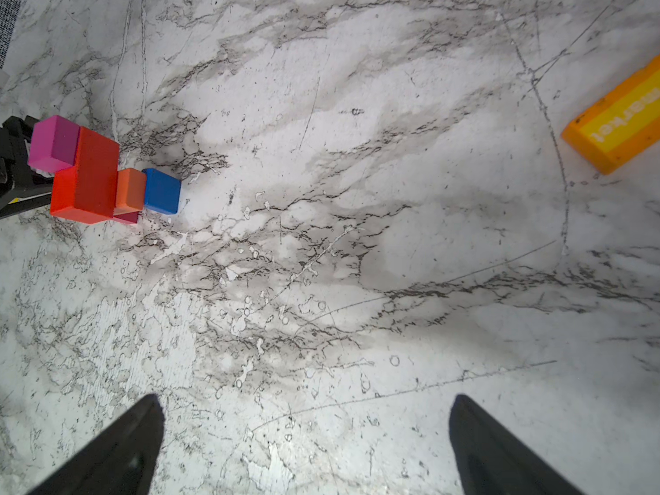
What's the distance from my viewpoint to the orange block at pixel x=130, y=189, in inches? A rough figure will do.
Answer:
About 9in.
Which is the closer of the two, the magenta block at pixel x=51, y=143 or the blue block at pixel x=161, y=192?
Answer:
The magenta block.
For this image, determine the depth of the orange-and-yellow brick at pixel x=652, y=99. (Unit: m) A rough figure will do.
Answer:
About 0.13m.
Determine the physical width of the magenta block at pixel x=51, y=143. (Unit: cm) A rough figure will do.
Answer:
About 3cm.
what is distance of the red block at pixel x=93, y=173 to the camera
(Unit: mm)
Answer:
About 220mm.
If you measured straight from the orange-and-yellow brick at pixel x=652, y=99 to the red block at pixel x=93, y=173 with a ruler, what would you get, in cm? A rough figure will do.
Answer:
About 32cm.
